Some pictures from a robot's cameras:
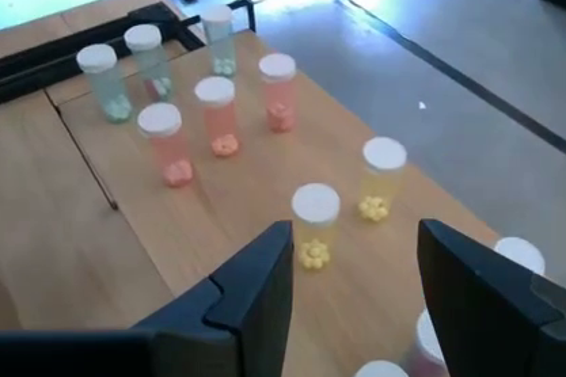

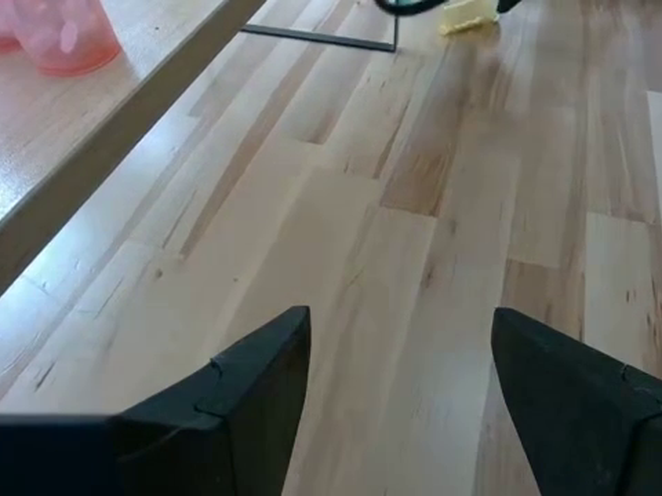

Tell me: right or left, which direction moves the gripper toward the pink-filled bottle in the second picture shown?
left
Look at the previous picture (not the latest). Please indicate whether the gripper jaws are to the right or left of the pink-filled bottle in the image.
right
